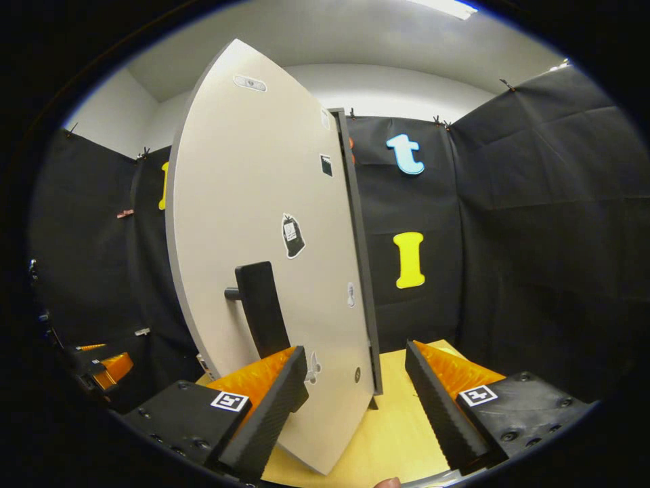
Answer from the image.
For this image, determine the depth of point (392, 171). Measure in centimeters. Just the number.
97.7
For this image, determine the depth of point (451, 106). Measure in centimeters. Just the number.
106.4
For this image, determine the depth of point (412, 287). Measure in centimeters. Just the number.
98.4
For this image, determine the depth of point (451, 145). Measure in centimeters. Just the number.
99.4
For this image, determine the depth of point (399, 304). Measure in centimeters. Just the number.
98.0
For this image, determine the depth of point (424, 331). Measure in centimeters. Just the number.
98.8
